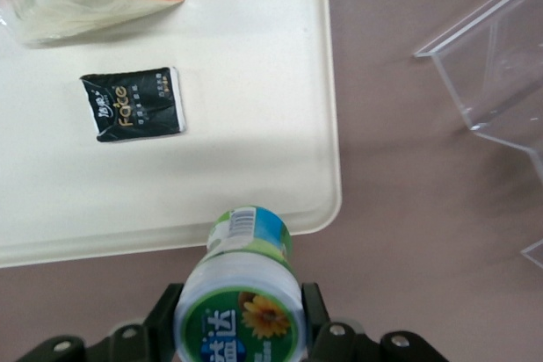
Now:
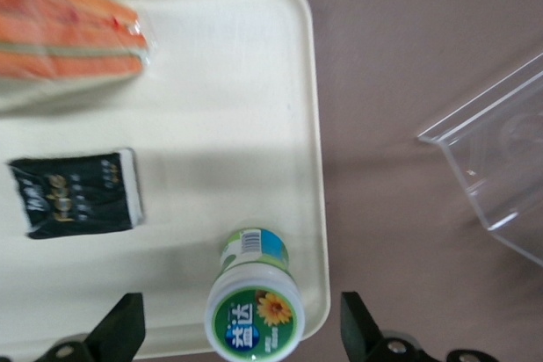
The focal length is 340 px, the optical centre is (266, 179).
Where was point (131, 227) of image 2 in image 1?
[179, 131]
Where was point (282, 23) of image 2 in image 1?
out of view
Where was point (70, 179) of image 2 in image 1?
[131, 90]
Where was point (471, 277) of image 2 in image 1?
[460, 178]
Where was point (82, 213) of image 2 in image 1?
[140, 118]
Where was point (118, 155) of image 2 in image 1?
[168, 69]
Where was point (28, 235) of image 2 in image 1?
[96, 138]
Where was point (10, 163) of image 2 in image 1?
[81, 78]
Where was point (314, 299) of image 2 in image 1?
[326, 197]
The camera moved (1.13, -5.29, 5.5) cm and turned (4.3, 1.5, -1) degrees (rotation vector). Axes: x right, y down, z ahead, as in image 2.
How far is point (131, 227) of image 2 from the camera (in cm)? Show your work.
Match in image 1: (179, 131)
Lens distortion: small
With the camera's turn undone = (179, 131) rotated by (-4.3, -1.5, 1) degrees = (171, 155)
Shift in y = 155 - 227 = -72 px
Pixels from centre = 155 - 179 = -24 px
Depth = (focal length × move down - pixels from centre × move ahead) / shift = (340 × (-5.29) - (-24) × 5.5) / (-72) = (-1798.6 - (-132)) / (-72) = -1666.6 / (-72) = 23.1 cm
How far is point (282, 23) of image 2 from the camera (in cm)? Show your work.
Match in image 1: out of view, so can't triangulate
Depth ≈ 22.7 cm
